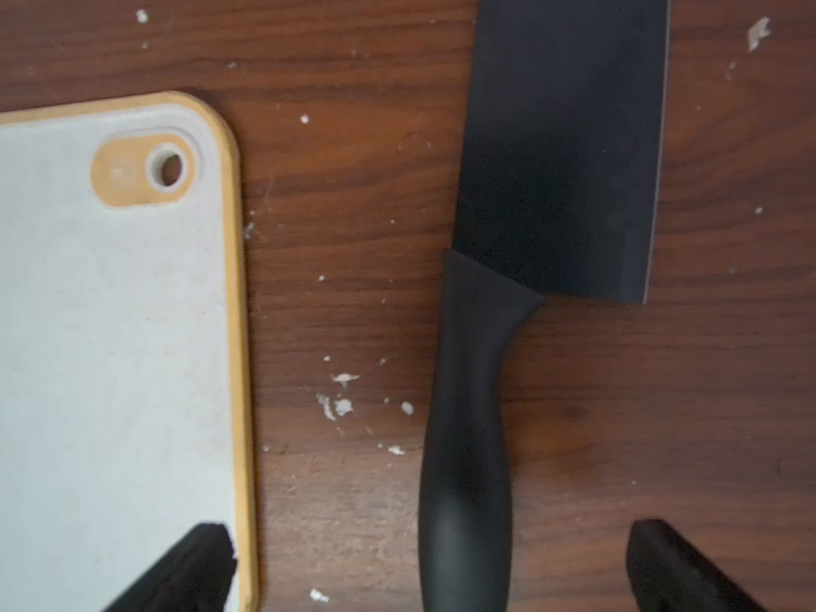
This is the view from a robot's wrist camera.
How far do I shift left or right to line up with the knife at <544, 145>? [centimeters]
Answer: 4.7 centimeters to the right
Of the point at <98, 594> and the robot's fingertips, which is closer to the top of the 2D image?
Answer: the robot's fingertips
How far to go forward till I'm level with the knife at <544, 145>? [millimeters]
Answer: 93 millimeters
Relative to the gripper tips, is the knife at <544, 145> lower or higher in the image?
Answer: higher
